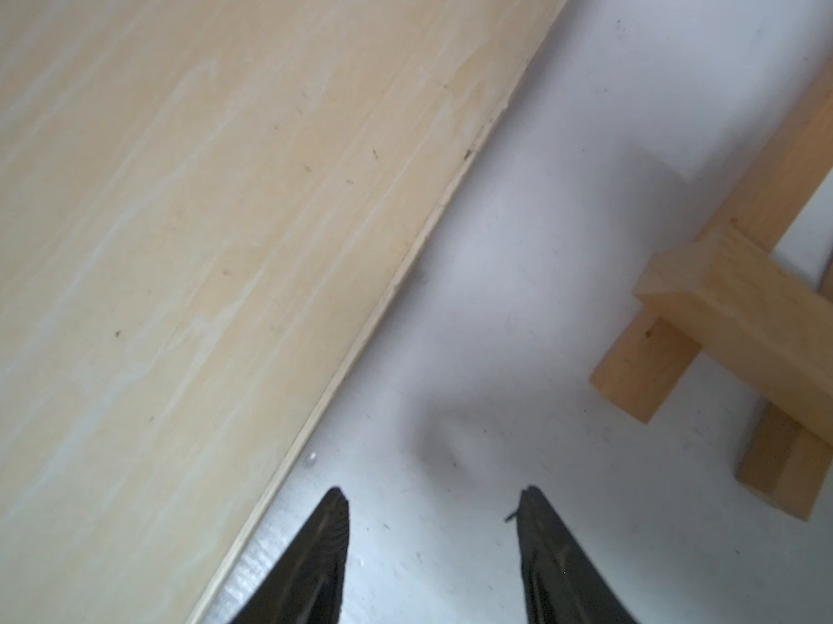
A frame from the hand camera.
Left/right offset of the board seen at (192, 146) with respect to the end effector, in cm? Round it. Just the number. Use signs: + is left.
7
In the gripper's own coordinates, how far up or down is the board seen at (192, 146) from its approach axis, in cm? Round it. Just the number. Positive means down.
-8
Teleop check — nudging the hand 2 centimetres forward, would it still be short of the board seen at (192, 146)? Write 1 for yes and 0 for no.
1
